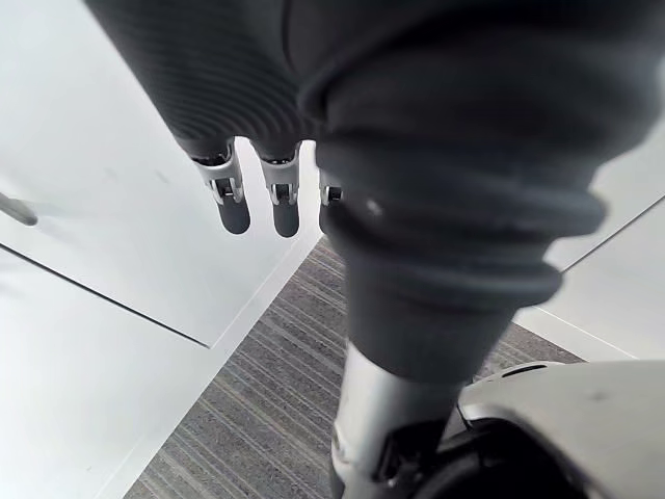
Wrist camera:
Tell me how much more distant the point at (609, 321) is than the point at (357, 464). (in inches) Answer: 16.2 in behind.
Can you tell me which is farther away, the point at (340, 458) or the point at (246, 292)? Answer: The point at (246, 292) is further away.
Does the point at (309, 484) sit beyond the 50 in mark from the camera? Write 1 for yes and 0 for no. Answer: 0
